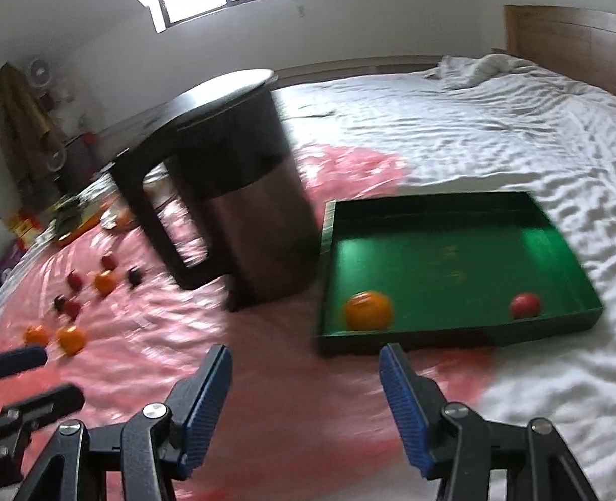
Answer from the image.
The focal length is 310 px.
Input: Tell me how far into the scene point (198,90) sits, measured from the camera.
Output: approximately 274 millimeters
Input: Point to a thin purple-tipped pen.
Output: This image doesn't seem to have a thin purple-tipped pen in it.
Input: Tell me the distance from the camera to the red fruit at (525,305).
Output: approximately 237 millimeters
